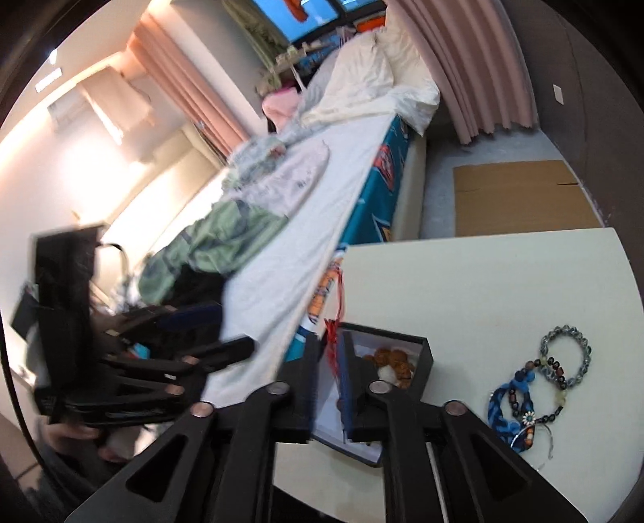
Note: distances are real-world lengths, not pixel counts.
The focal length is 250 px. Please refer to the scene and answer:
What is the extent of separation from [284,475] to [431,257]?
1.068 feet

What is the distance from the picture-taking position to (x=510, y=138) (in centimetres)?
101.7

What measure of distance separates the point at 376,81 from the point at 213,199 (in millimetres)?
1239

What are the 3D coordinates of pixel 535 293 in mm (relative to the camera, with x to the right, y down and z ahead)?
(229, 19, 198)

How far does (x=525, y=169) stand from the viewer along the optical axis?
0.84 m

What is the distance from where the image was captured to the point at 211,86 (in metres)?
1.52

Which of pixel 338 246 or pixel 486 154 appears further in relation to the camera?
pixel 486 154

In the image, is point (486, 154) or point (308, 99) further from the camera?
point (308, 99)

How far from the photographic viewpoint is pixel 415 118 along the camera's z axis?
0.85 metres

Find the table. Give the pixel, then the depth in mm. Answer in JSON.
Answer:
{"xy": [483, 282], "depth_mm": 246}

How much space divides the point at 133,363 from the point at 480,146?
167.4 cm

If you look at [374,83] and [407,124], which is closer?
[407,124]

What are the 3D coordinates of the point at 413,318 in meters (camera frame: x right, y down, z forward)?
(0.101, 0.047, 0.270)

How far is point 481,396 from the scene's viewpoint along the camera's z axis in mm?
177

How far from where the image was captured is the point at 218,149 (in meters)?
2.04

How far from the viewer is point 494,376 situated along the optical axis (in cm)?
18.0

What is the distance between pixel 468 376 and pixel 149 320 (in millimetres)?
290

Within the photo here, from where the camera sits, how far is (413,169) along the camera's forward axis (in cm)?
83.6

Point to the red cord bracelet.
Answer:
[333, 342]
